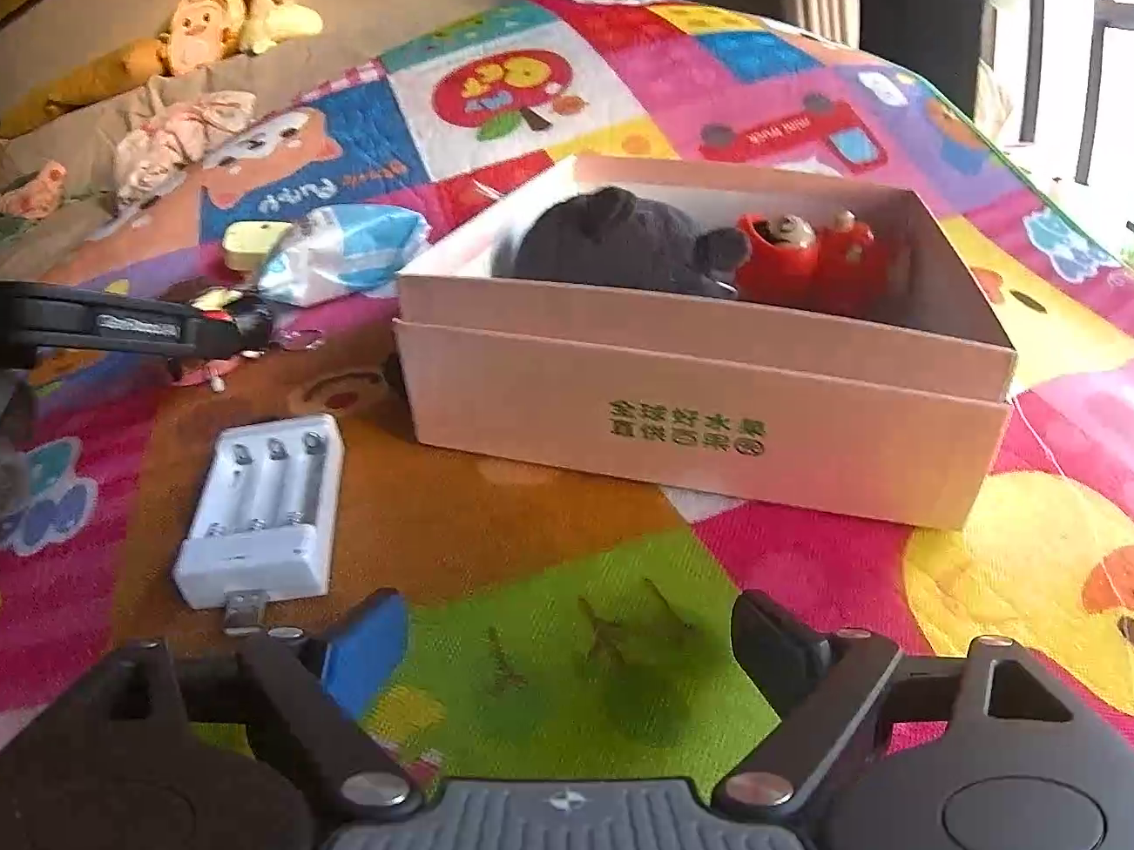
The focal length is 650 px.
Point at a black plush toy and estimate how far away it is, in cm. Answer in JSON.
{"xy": [618, 239], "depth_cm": 24.3}
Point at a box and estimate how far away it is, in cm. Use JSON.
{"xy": [696, 393], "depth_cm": 19.2}
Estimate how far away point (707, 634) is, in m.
0.168
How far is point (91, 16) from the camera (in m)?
1.255
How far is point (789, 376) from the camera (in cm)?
17.8
